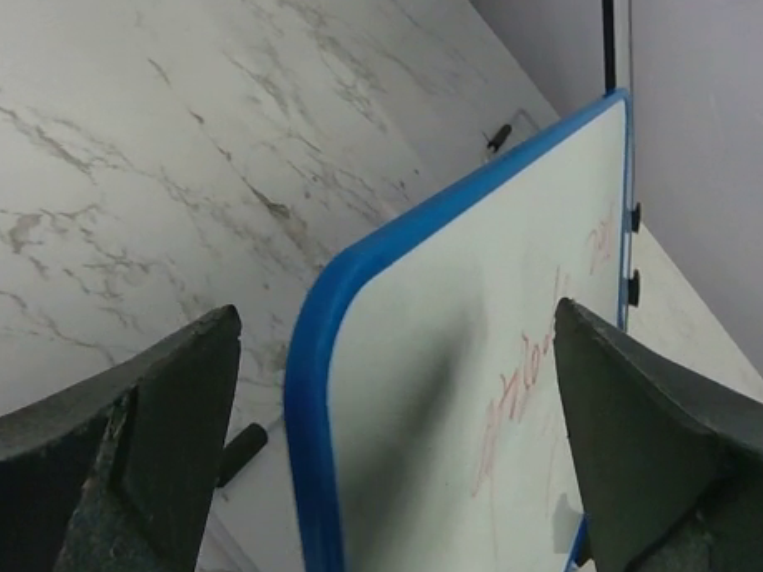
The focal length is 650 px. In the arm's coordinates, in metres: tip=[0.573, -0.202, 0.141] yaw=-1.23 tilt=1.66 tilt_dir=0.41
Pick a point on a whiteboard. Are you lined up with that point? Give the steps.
Whiteboard: at (438, 499)
Where the gripper would land if lowered straight down: (394, 318)
Offset right in the image ≈ 0.022 m
Offset up in the image ≈ -0.032 m
Image right, in the arm's axes = (cos(yaw), sin(yaw)) = (cos(-1.23), sin(-1.23)) = (0.334, -0.942)
Image up, in the arm's axes = (-sin(yaw), cos(yaw)) = (0.942, 0.334)
Move = offset right × image right + offset up × image up = 0.022 × (0.334, -0.942) + (-0.032) × (0.942, 0.334) = (-0.023, -0.031) m
Target = tip + move = (0.573, -0.202) + (-0.023, -0.031) = (0.550, -0.233) m
Distance to move = √((-0.023)² + (-0.031)²) = 0.039 m
Lined up (within 0.02 m)? 0.039 ≥ 0.02, so no
